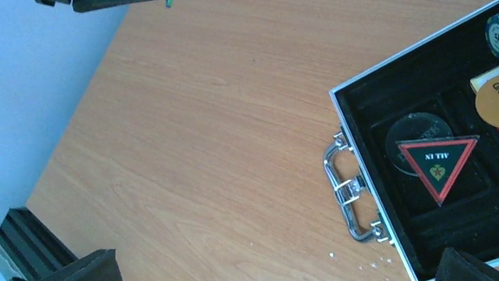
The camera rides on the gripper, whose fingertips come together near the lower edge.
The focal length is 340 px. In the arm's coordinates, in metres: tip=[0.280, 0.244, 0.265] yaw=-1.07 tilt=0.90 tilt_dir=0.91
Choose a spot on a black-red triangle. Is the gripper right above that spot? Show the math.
Black-red triangle: pixel (436, 159)
Where the gripper would land: (405, 273)
Error right in the image ≈ 0.040 m
Error up in the image ≈ 0.097 m
Image right, in the arm's axes = (cos(yaw), sin(yaw)) = (cos(-1.07), sin(-1.07)) = (0.480, -0.877)
Image up, in the arm's axes = (-sin(yaw), cos(yaw)) = (0.877, 0.480)
Move = error right × image right + error up × image up = 0.040 × (0.480, -0.877) + 0.097 × (0.877, 0.480) = (0.104, 0.011) m
Target = tip + move = (0.280, 0.244) + (0.104, 0.011) = (0.384, 0.255) m
Distance to move = √(0.104² + 0.011²) = 0.105 m
Lined up (within 0.02 m)? 0.105 ≥ 0.02, so no
